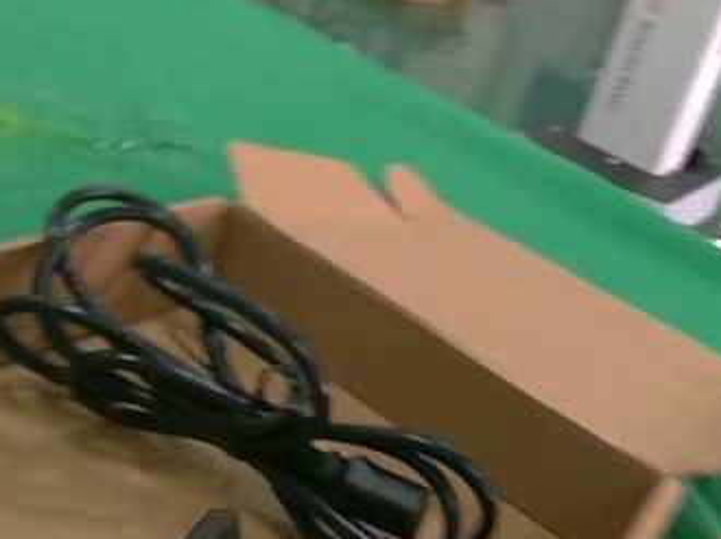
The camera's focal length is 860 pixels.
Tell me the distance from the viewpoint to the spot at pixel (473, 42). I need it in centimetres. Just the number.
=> 433.2
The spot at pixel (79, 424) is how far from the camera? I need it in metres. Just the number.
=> 0.343
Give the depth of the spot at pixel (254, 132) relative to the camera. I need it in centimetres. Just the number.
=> 63.9
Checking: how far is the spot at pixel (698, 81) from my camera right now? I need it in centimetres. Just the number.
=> 225.2
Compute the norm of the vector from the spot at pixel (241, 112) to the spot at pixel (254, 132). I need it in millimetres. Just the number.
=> 33
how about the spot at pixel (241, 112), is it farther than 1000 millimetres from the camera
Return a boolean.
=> False
